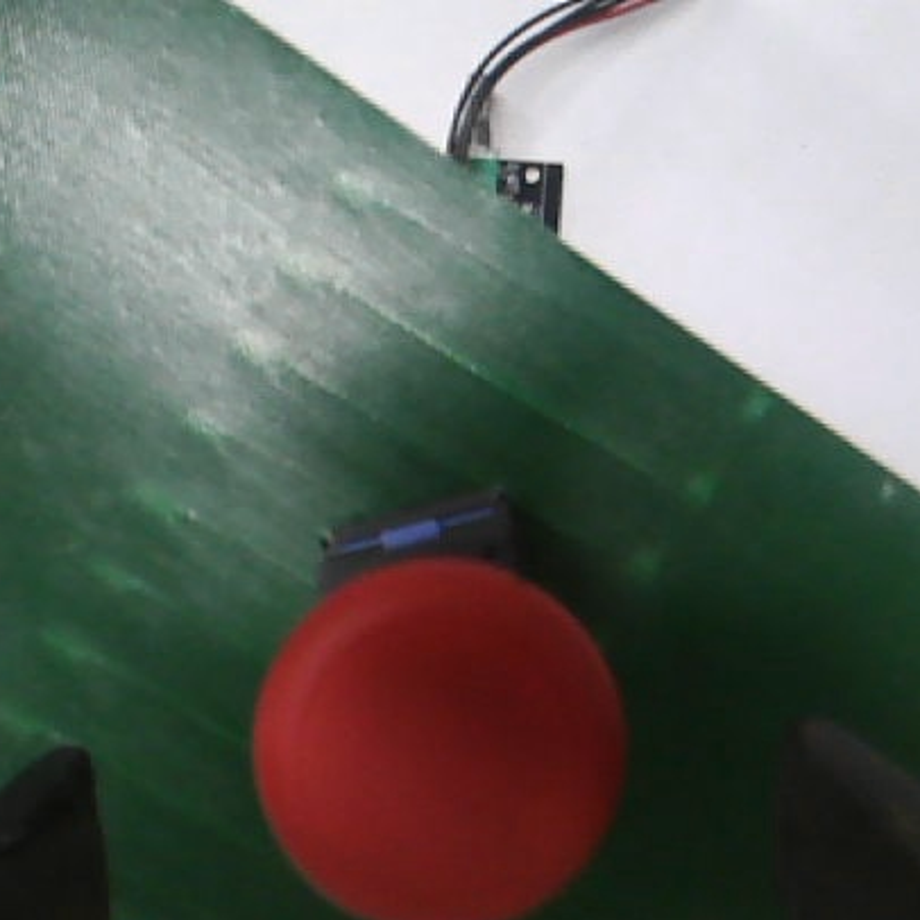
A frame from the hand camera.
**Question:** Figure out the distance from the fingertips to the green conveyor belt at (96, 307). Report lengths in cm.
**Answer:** roughly 10.8 cm

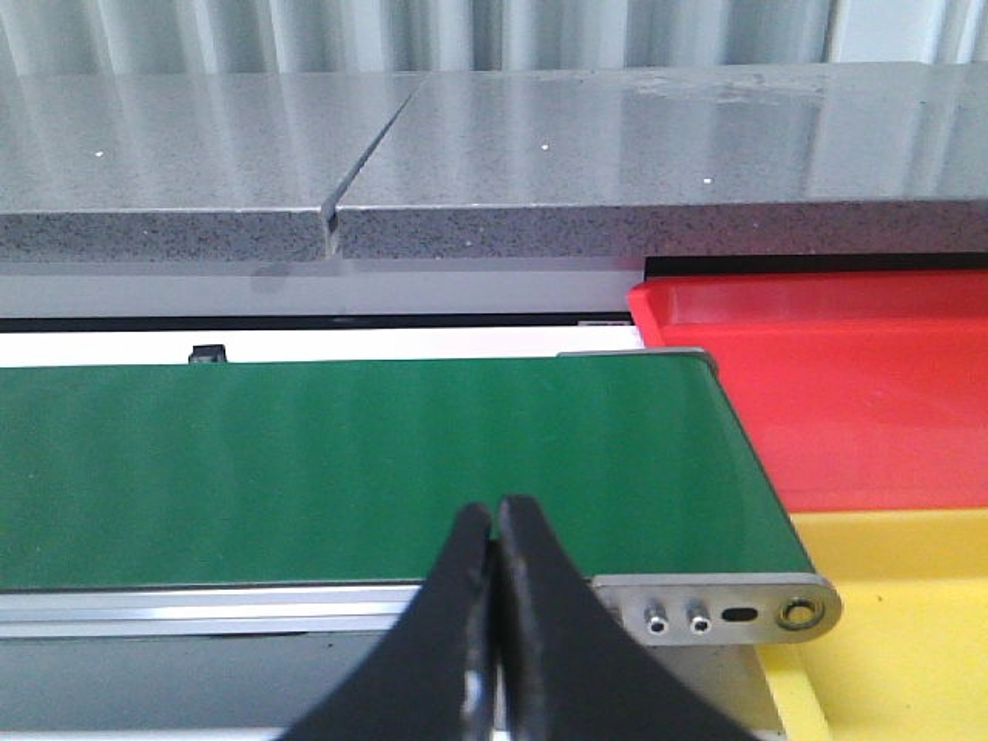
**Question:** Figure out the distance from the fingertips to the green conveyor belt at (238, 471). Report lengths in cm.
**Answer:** roughly 21.7 cm

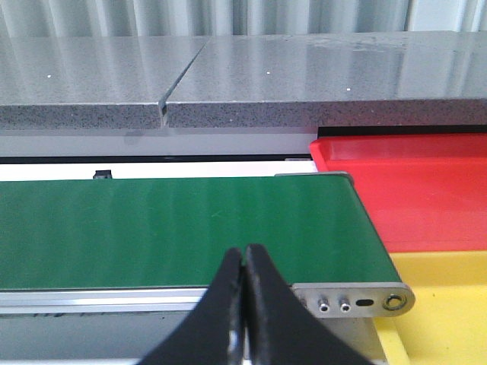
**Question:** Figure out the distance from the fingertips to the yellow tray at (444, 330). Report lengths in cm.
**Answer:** roughly 25.6 cm

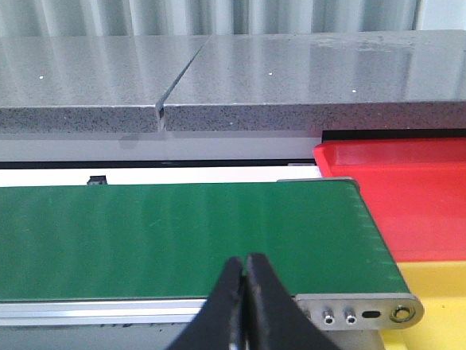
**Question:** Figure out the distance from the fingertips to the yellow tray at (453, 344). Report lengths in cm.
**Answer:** roughly 25.6 cm

